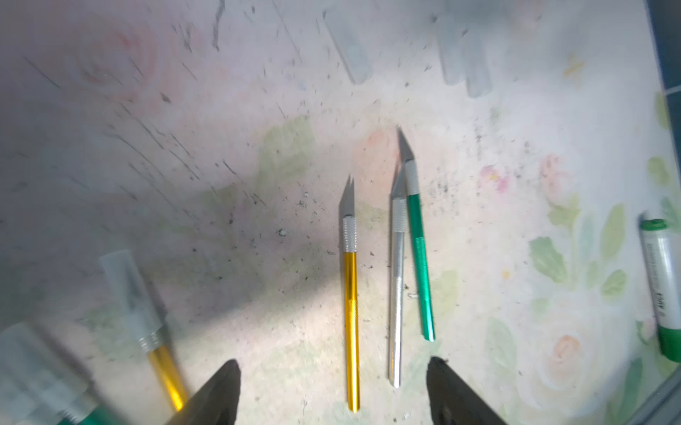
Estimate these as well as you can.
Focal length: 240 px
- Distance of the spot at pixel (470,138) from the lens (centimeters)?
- 16.8 centimeters
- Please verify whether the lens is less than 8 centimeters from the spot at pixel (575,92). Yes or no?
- no
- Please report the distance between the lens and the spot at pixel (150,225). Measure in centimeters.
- 11.7 centimeters
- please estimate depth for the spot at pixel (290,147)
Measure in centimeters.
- 13.5 centimeters
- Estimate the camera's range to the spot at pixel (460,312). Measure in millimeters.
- 171 millimeters
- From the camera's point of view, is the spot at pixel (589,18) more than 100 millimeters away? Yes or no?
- yes
